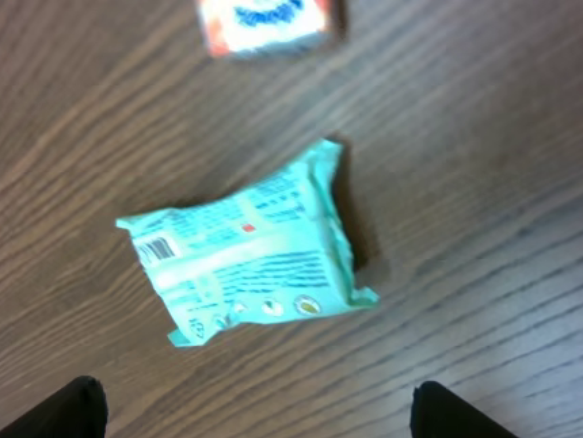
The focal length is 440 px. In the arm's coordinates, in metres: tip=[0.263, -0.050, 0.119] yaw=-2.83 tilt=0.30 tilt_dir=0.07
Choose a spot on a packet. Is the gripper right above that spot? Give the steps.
Packet: pixel (247, 258)
Going straight down, the gripper lands at: (336, 248)
Offset right in the image: about -0.041 m
Offset up in the image: about -0.012 m
Image right, in the arm's axes = (cos(yaw), sin(yaw)) = (cos(-2.83), sin(-2.83)) = (-0.952, -0.307)
Image up, in the arm's axes = (-sin(yaw), cos(yaw)) = (0.307, -0.952)
Move = offset right * image right + offset up * image up = -0.041 * (-0.952, -0.307) + (-0.012) * (0.307, -0.952) = (0.035, 0.024) m
New position = tip + move = (0.263, -0.050) + (0.035, 0.024) = (0.298, -0.026) m
Length of the move = sqrt(0.035^2 + 0.024^2) = 0.042 m
Lined up (within 0.02 m)? 0.042 >= 0.02, so no
